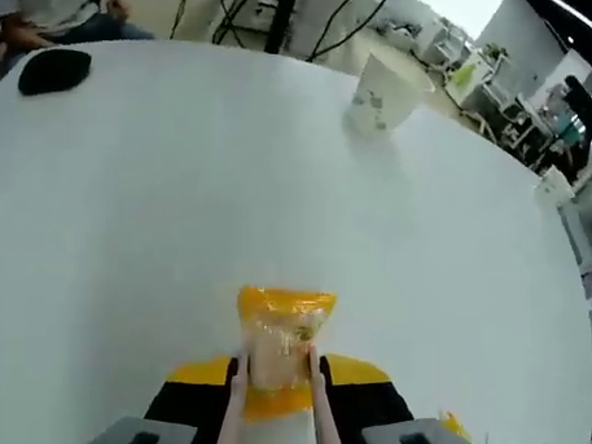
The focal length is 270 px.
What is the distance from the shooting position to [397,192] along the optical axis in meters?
0.250

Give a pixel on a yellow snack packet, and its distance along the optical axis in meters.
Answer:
(283, 330), 0.128 meters

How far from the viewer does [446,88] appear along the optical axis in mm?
3011

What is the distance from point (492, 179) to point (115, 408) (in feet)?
1.754

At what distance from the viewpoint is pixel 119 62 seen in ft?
0.755

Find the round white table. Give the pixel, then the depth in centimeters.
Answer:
[121,246], 14.3 centimeters

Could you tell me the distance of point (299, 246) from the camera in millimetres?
185

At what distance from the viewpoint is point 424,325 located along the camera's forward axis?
18.5cm

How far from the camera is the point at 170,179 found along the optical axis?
0.178 m

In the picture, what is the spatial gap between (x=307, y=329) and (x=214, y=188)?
11.5 cm

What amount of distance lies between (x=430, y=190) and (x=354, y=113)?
4.61 inches

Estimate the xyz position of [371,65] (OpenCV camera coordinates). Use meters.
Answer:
(0.074, -0.151, 0.226)

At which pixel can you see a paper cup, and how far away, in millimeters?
(378, 96), 237 millimeters

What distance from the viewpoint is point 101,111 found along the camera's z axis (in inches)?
7.39

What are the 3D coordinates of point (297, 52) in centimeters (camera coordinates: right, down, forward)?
(2.7, -126.9, 176.6)

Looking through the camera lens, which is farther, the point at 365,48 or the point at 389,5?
the point at 389,5

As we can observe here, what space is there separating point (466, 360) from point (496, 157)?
44.4 cm

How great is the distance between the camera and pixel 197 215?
171 mm

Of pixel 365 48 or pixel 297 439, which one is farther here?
pixel 365 48
